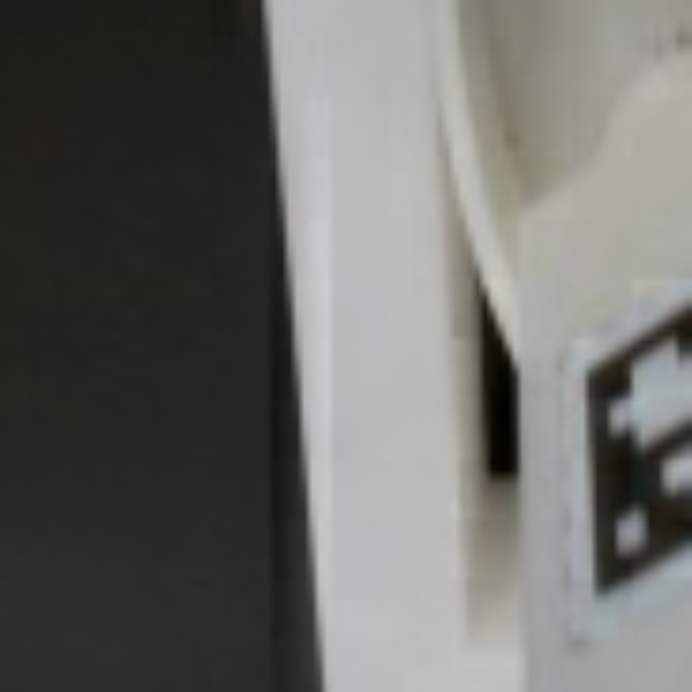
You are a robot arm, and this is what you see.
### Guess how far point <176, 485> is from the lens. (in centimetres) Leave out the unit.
19.6

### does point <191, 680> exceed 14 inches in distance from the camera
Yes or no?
no

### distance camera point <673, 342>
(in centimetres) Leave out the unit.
11.7

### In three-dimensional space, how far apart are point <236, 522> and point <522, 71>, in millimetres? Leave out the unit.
67

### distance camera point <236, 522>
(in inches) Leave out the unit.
7.7

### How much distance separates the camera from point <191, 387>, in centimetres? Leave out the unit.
19.2

